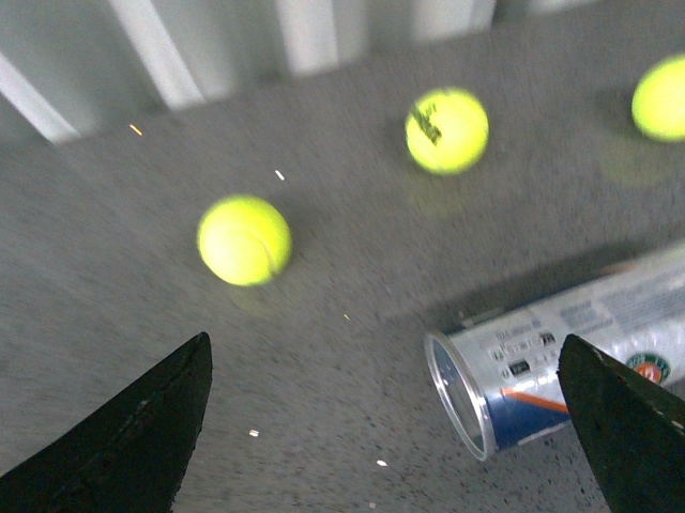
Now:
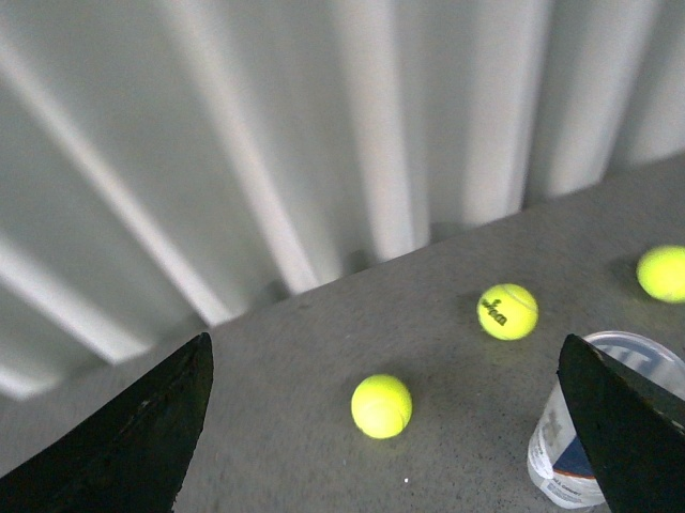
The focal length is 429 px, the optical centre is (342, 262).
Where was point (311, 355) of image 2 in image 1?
[176, 182]
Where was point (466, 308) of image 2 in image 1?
[394, 135]
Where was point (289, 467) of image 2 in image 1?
[114, 319]
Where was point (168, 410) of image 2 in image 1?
on the gripper
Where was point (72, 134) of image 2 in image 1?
out of view
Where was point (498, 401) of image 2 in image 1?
[415, 250]
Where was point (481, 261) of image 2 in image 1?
[426, 81]
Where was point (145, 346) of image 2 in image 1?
out of view
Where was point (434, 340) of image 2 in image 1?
[343, 172]
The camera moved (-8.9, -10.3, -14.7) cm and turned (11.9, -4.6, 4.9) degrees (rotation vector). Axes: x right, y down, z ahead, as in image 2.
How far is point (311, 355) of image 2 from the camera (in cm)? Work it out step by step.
In image 1: (176, 182)
Lens distortion: small
Without the rotation = (176, 182) rotated by (-11.9, 4.6, -4.9) degrees = (214, 285)
Disparity in x = 214 - 311 = -97 px
Pixels from centre = 214 - 342 = -128 px
Depth = (focal length · move right - pixels from centre · move ahead) / disparity = (429 · (-8.9) - (-128) · (-14.7)) / (-97) = (-3818.1 - 1881.6) / (-97) = -5699.7 / (-97) = 58.8 cm
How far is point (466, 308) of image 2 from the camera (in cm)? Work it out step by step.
In image 1: (394, 135)
Lens distortion: small
Without the rotation = (394, 135) rotated by (-11.9, 4.6, -4.9) degrees = (420, 221)
Disparity in y = 221 - 308 = -87 px
Pixels from centre = 221 - 262 = -41 px
Depth = (focal length · move down - pixels from centre · move ahead) / disparity = (429 · (-10.3) - (-41) · (-14.7)) / (-87) = (-4418.7 - 602.7) / (-87) = -5021.4 / (-87) = 57.7 cm
